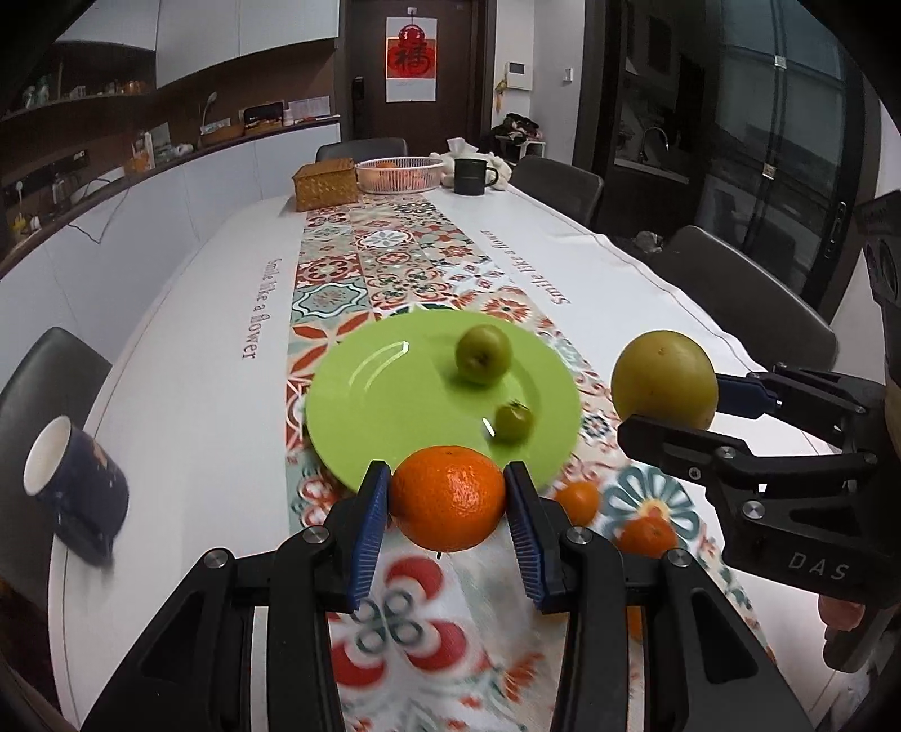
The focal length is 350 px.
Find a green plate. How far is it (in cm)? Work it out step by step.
Position in the image: (386, 394)
Edge pixels: (305, 401), (578, 397)
Apparent span = sqrt((578 - 305)**2 + (401 - 397)**2) = 273 px
Actual span ~ 22.1 cm
Depth = focal length * actual span / apparent span = 350 * 22.1 / 273 = 28.3 cm
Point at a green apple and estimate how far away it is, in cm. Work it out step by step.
Position in the image: (483, 349)
Edge pixels: (483, 325), (483, 384)
Apparent span = 384 - 325 = 59 px
Actual span ~ 4.9 cm
Depth = focal length * actual span / apparent span = 350 * 4.9 / 59 = 29.1 cm
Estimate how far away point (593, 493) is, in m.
0.201
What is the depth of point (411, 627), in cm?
16.4
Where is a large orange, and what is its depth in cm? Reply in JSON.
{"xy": [445, 494], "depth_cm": 10.3}
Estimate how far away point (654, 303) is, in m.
0.443
